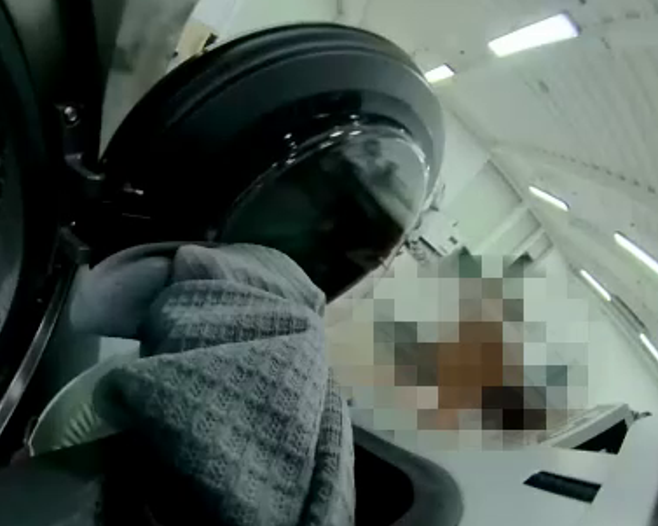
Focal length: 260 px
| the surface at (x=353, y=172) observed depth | 22.9 cm |
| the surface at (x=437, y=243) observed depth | 638.9 cm |
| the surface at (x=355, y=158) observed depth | 21.7 cm |
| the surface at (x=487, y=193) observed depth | 601.3 cm |
